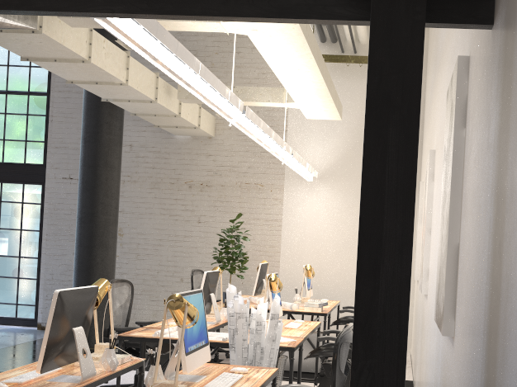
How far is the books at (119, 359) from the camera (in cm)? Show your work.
Edge pixels: (93, 361), (135, 357)
Actual size ≈ 24.7 cm
Size in the image = √((135 − 93)² + (361 − 357)²) = 42 px
Focal length ≈ 730 px
Depth = focal length × actual size ÷ size in the image = 730 × 24.7 ÷ 42 = 429.3 cm
